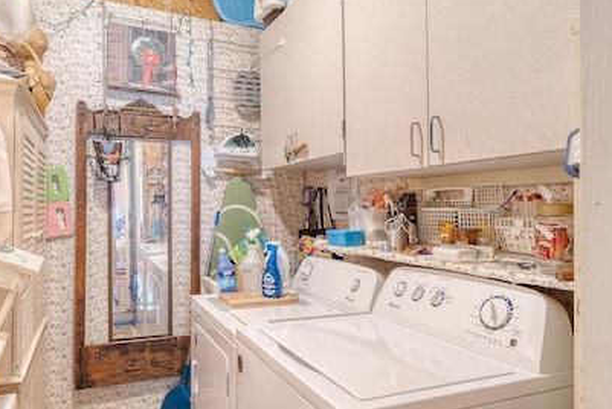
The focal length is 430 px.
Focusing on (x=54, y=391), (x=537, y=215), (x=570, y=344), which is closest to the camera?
(x=570, y=344)

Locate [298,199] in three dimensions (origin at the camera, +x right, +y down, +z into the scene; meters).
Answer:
(-0.06, -0.04, 2.97)

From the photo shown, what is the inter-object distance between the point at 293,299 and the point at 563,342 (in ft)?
3.49

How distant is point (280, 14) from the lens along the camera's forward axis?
251 cm

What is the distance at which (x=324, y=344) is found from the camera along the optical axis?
4.33ft

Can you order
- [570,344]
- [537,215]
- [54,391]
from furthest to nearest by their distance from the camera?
[54,391]
[537,215]
[570,344]

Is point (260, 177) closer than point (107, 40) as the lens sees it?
No

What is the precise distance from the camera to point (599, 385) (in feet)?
1.35

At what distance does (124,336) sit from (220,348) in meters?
1.10

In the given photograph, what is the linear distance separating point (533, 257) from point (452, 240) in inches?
12.3

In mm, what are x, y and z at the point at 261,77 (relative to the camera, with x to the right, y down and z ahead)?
(-290, -812, 2685)

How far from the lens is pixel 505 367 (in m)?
1.17

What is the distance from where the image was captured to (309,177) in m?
2.97

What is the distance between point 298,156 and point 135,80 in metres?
1.10

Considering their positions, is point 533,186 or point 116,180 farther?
point 116,180

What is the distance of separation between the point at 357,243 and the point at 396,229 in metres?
0.22

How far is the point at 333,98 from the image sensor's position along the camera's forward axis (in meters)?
1.97

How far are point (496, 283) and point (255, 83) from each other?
6.50 feet

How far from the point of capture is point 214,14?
273 centimetres

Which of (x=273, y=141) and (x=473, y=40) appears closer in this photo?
(x=473, y=40)

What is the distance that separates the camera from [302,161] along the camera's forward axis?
2236mm

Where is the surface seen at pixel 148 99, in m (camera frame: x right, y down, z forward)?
(-0.96, -0.64, 2.52)

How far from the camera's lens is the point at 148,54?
2488mm
